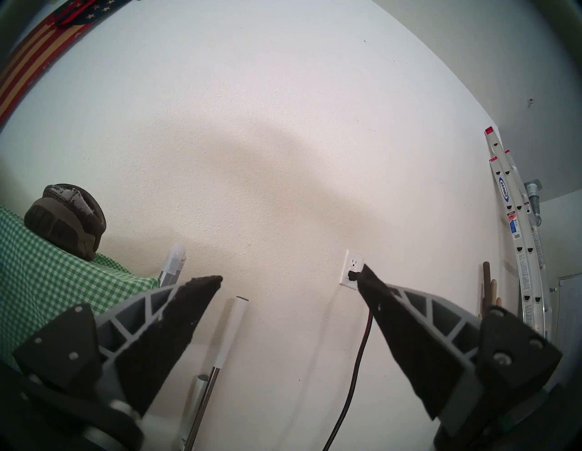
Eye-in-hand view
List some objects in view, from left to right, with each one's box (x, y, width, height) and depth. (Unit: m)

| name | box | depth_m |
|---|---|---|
| white handled metal pole | [184, 296, 64, 155] | 0.502 |
| white electrical outlet | [339, 250, 25, 40] | 0.697 |
| wooden handle | [481, 261, 11, 55] | 0.958 |

